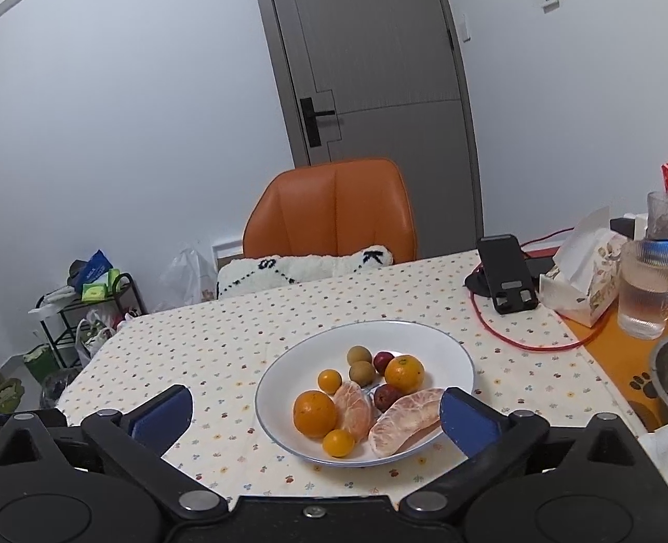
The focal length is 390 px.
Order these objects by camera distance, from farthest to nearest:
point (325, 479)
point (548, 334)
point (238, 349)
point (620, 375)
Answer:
point (238, 349) → point (548, 334) → point (620, 375) → point (325, 479)

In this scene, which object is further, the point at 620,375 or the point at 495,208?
the point at 495,208

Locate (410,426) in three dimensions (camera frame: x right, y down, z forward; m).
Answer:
(0.065, 0.127, 0.298)

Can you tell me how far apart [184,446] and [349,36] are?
70.65 inches

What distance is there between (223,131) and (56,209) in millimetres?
1088

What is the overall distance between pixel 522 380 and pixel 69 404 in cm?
58.7

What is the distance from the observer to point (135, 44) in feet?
4.95

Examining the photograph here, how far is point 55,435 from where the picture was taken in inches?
2.70

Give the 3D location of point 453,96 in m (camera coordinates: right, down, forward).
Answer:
(0.589, -0.860, 1.698)

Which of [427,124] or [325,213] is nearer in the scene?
[325,213]

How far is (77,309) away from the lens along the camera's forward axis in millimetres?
1854

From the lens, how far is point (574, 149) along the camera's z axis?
0.99m

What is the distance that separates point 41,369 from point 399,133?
7.724ft

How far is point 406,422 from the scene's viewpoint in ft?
1.00

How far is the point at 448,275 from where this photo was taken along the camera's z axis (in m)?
0.60

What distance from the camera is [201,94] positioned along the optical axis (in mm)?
1647

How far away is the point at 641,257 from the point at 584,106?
2.584ft

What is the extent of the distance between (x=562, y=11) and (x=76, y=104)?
2.17 m

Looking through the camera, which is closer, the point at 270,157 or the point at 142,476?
the point at 142,476

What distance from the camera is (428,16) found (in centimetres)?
154.6

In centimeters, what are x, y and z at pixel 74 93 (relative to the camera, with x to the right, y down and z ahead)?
(-135.6, -97.5, 155.6)

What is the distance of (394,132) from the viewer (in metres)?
1.76

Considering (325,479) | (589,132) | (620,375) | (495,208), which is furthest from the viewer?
(495,208)
